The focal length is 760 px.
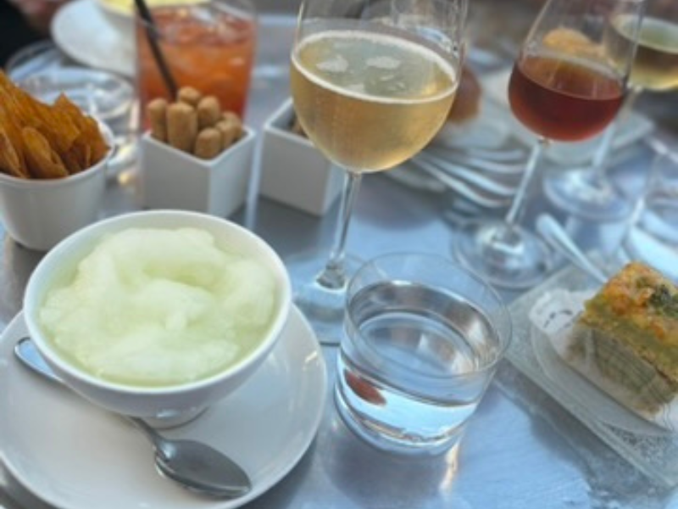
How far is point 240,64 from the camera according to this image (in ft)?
2.48

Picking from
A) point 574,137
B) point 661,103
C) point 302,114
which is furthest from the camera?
point 661,103

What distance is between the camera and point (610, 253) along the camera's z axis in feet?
2.47

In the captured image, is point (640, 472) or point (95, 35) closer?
point (640, 472)

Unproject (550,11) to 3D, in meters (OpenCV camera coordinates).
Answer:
(0.18, -0.20, 0.64)

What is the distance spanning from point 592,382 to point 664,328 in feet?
0.24

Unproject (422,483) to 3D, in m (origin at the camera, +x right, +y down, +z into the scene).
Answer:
(0.05, 0.15, 0.50)

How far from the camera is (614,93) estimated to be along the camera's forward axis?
616 mm

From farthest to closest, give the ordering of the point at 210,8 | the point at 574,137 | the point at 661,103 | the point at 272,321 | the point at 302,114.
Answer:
the point at 661,103 → the point at 210,8 → the point at 574,137 → the point at 302,114 → the point at 272,321

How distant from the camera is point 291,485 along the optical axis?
0.48 metres

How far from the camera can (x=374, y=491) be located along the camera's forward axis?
488mm

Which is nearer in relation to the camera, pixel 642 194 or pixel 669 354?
pixel 669 354

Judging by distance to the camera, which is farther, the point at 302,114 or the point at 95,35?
the point at 95,35

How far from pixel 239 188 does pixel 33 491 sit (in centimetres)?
35

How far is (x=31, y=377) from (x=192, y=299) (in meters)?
0.13

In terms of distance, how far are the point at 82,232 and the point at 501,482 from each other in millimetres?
322

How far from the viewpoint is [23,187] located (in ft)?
1.82

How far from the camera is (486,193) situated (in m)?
0.78

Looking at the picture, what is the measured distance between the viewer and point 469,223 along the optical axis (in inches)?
29.8

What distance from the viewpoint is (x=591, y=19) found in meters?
0.65

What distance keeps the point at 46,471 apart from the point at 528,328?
0.38m

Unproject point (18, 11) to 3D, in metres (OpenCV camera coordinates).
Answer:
(-0.51, -0.39, 1.21)

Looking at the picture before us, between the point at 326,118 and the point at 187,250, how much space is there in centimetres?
13
